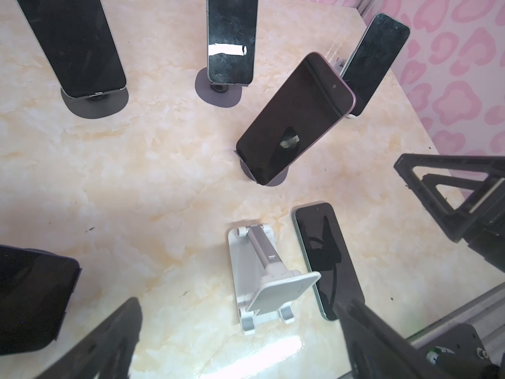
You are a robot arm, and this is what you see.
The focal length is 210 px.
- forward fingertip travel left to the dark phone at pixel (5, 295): 0.05 m
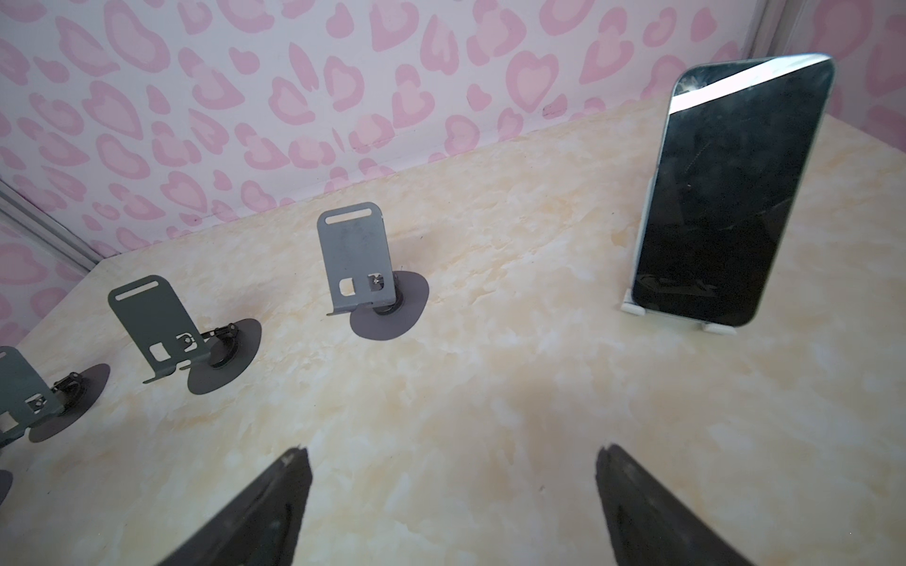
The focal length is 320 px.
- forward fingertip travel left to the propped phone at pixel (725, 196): 0.13 m
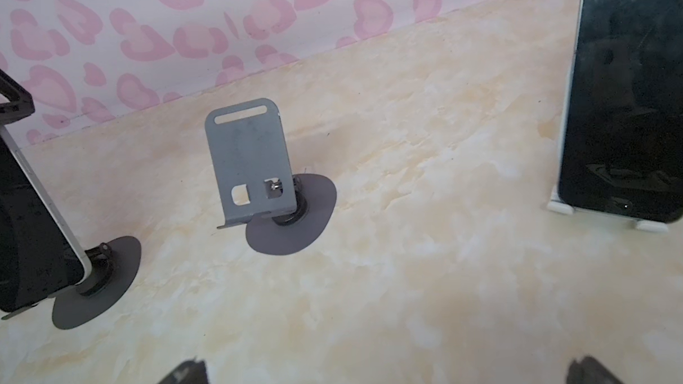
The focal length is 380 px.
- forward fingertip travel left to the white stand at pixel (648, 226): 0.13 m
